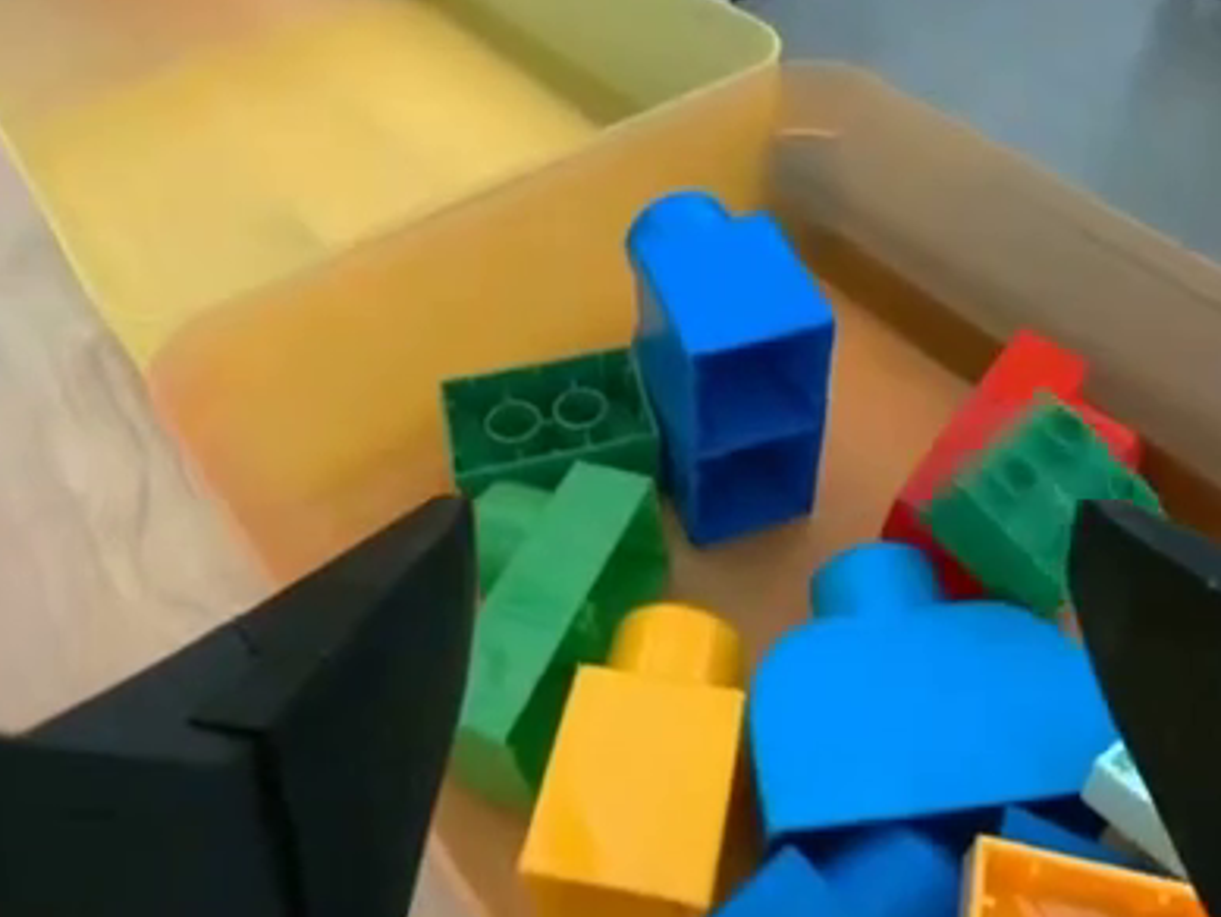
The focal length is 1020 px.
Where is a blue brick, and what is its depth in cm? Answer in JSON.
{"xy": [880, 880], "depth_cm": 16.3}
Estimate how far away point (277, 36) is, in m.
0.422
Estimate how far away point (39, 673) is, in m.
0.221
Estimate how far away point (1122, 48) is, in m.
2.141
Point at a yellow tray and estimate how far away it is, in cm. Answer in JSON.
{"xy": [287, 42], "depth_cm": 41.8}
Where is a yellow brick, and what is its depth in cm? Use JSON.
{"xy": [629, 830], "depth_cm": 16.7}
